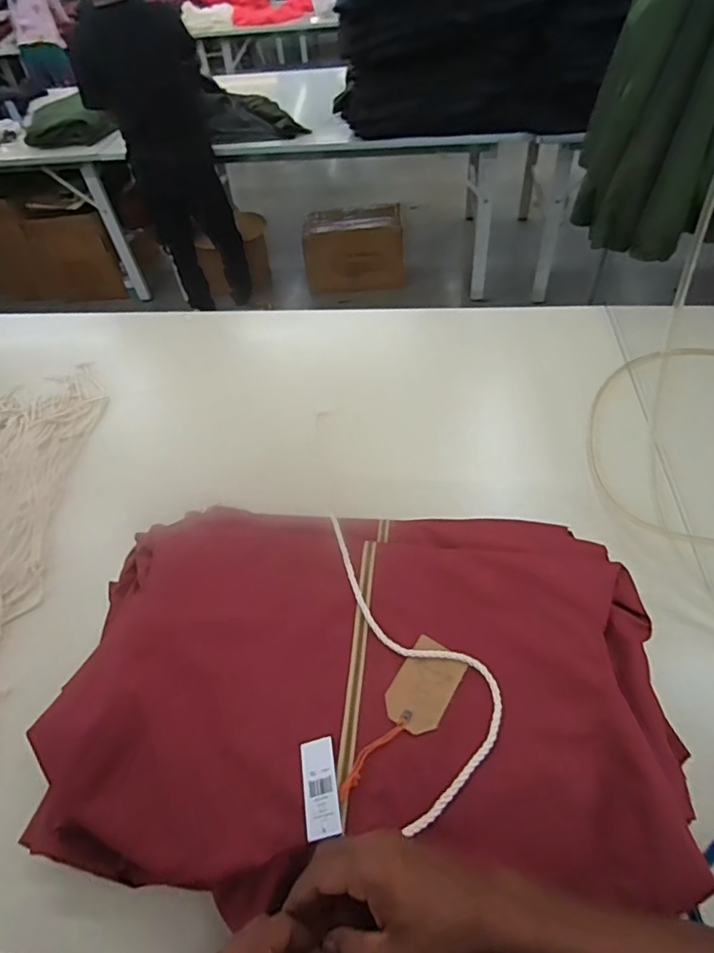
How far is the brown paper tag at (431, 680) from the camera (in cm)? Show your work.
Endpoints: (441, 645), (394, 724)
Real size: about 9.9 cm
Size in the image = sqrt((441 - 394)^2 + (724 - 645)^2) = 92 px
Focal length: about 540 px
Depth = focal length * real size / size in the image = 540 * 9.9 / 92 = 58.1 cm
